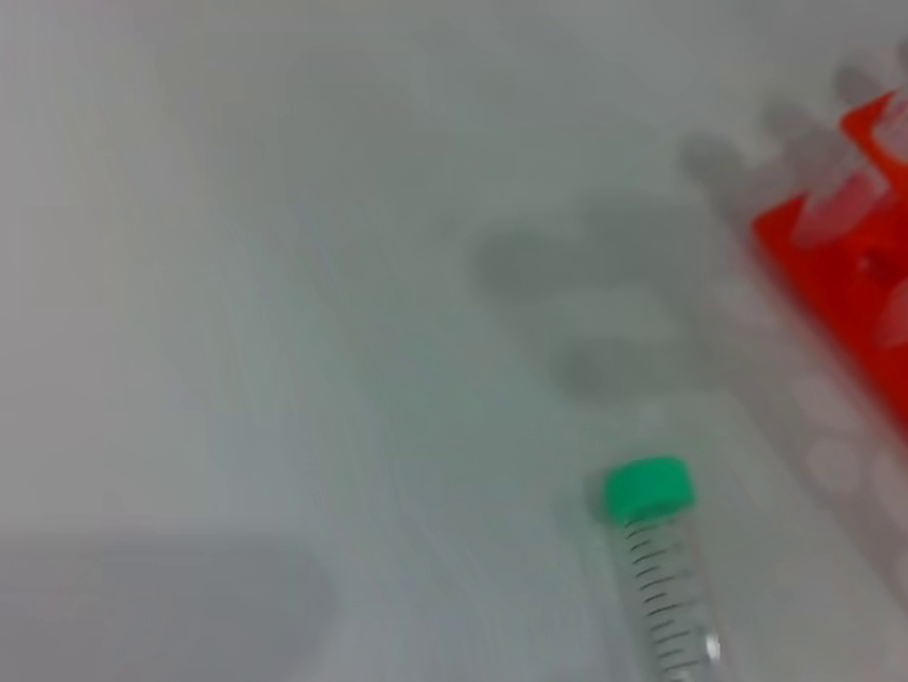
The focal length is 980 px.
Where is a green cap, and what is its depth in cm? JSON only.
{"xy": [648, 489], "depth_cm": 22.3}
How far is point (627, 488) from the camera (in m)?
0.225
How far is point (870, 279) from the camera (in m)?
0.284
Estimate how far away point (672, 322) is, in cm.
26.7
